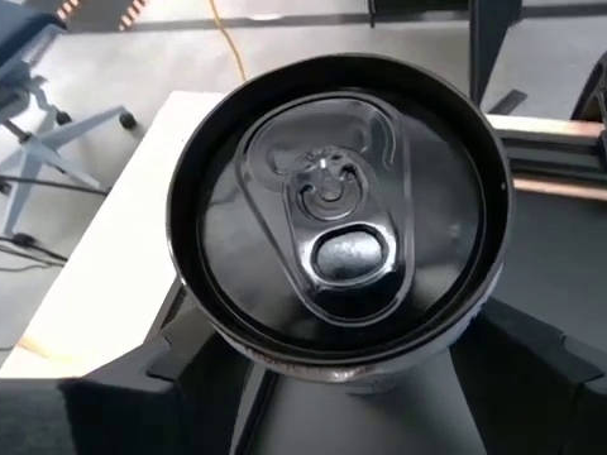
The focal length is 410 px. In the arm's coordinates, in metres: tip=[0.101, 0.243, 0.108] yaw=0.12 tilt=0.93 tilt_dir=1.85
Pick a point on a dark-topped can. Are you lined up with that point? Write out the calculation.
Dark-topped can: pixel (337, 209)
Where the gripper would land, going straight down: (346, 303)
Error right in the image ≈ 0.006 m (as if seen from straight overhead; perspective puts the point's pixel left of the landing spot)
Error up in the image ≈ -0.004 m
Image right, in the arm's axes = (cos(yaw), sin(yaw)) = (cos(0.12), sin(0.12)) = (0.993, 0.120)
Image up, in the arm's axes = (-sin(yaw), cos(yaw)) = (-0.120, 0.993)
Move = error right · image right + error up · image up = 0.006 · (0.993, 0.120) + (-0.004) · (-0.120, 0.993) = (0.006, -0.003) m
Target = tip + move = (0.101, 0.243) + (0.006, -0.003) = (0.107, 0.240) m
Length of the move = √(0.006² + (-0.003)²) = 0.007 m
Lined up (within 0.02 m)? 0.007 < 0.02, so yes
